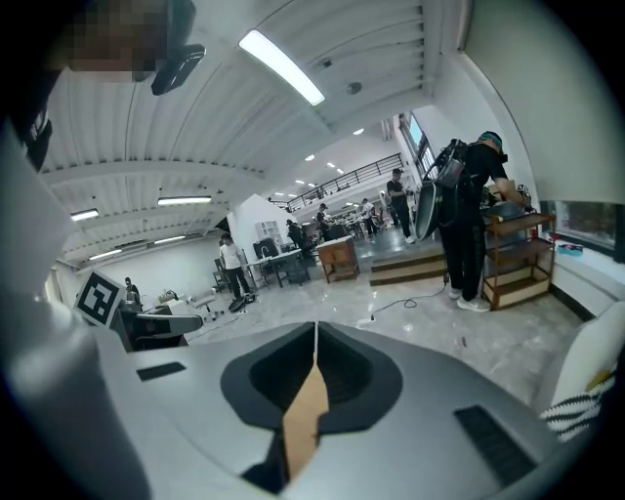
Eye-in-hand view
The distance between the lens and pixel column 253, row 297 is 126 in.
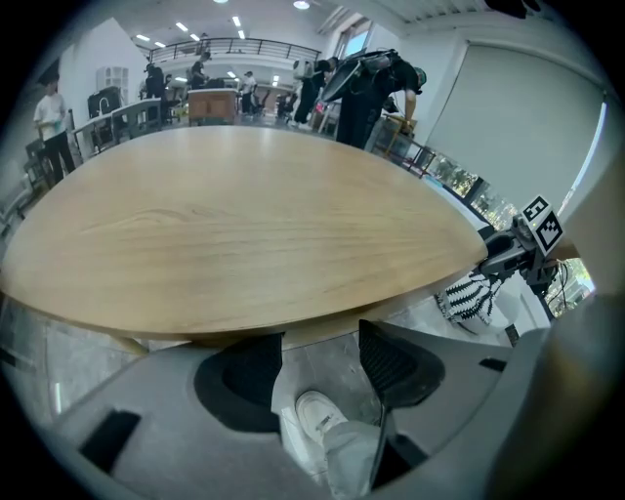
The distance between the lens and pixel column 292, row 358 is 15 in.
